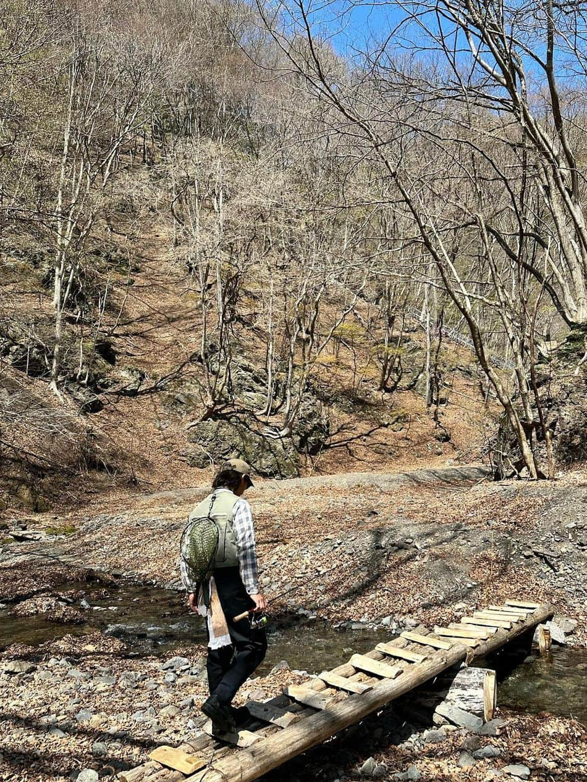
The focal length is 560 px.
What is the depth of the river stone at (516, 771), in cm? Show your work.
Edges: (504, 766), (530, 774)
True span ≈ 19.2 cm
Span in the image = √((530 − 504)² + (774 − 766)²) = 27 px
Distance from the camera = focal length × true span / span in the image = 560 × 19.2 / 27 = 398.2 cm
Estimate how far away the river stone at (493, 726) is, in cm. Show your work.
Edges: (476, 733), (506, 722)
True span ≈ 26.2 cm
Span in the image = √((506 − 476)² + (733 − 722)²) = 32 px
Distance from the camera = focal length × true span / span in the image = 560 × 26.2 / 32 = 458.5 cm
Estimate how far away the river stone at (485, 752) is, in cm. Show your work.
Edges: (473, 752), (501, 750)
True span ≈ 20.8 cm
Span in the image = √((501 − 473)² + (752 − 750)²) = 28 px
Distance from the camera = focal length × true span / span in the image = 560 × 20.8 / 28 = 416.0 cm
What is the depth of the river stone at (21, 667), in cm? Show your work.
Edges: (4, 667), (35, 667)
True span ≈ 32.2 cm
Span in the image = 35 − 4 = 31 px
Distance from the camera = focal length × true span / span in the image = 560 × 32.2 / 31 = 581.7 cm
